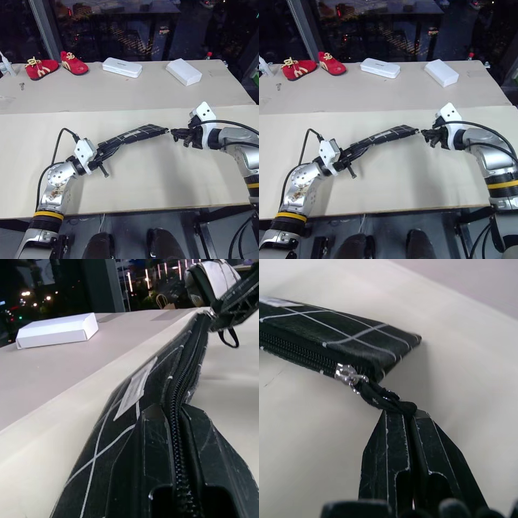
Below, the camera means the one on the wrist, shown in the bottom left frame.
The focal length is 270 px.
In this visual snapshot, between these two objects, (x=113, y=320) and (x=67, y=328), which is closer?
(x=67, y=328)

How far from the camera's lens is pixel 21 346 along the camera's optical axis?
64.4 cm

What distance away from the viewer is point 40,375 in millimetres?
438

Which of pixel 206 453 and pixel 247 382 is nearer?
pixel 206 453

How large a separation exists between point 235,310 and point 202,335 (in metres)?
0.084

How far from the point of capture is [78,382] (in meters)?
0.377

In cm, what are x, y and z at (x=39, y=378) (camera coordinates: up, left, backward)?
(1.5, 13.7, -42.4)

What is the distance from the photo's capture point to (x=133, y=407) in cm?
13.2

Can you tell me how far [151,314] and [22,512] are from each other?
63.9 centimetres

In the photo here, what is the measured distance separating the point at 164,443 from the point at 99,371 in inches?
13.23

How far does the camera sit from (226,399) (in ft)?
0.832

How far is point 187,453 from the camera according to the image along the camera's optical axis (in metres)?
0.067

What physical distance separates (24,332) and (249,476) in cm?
65.1

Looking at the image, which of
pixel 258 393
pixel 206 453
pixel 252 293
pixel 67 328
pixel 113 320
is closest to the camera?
pixel 206 453

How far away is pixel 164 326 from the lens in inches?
22.83

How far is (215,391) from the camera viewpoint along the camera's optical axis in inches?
10.70

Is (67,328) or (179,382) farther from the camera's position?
(67,328)

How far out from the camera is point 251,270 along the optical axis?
0.699 ft

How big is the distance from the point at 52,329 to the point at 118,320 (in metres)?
0.194

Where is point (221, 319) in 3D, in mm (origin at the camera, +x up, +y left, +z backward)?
(57, -76, -220)

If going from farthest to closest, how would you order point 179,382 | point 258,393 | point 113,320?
point 113,320
point 258,393
point 179,382

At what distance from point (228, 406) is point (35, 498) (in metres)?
0.177

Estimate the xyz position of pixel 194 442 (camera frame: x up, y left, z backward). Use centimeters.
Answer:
(-1.4, -1.7, -6.8)
